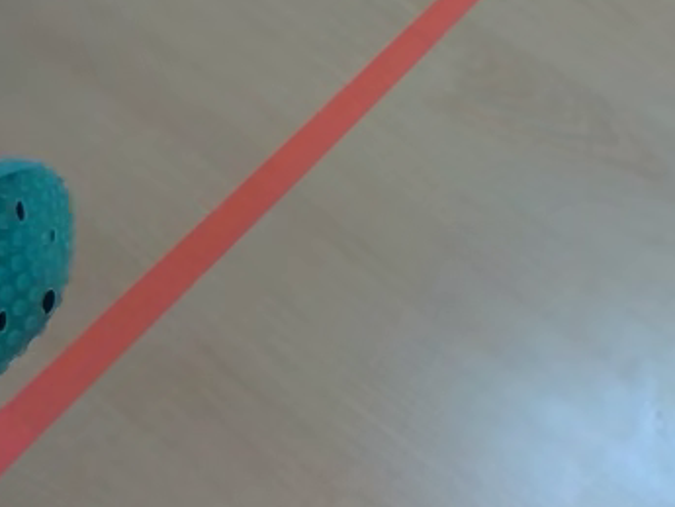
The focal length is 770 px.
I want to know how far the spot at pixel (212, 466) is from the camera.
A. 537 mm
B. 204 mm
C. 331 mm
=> C
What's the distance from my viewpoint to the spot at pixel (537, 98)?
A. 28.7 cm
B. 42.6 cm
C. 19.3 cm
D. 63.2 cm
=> B
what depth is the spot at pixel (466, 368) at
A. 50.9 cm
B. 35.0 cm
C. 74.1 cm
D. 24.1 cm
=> B
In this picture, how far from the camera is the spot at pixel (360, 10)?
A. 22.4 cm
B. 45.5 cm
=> B
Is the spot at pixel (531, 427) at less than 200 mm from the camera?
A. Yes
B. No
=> B
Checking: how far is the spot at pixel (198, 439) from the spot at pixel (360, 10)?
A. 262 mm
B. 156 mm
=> A
